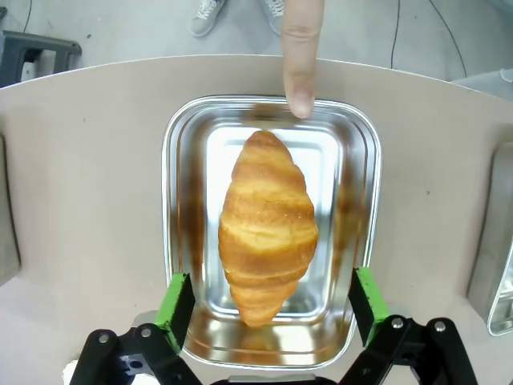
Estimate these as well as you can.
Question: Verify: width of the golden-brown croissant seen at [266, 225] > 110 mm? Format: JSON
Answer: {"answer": false}

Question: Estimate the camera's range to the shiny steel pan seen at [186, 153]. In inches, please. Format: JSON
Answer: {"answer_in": 7.2}

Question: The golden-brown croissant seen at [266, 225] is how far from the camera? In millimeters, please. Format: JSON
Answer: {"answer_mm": 179}

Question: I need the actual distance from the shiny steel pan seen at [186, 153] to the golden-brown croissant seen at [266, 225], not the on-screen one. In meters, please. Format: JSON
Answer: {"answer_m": 0.070}

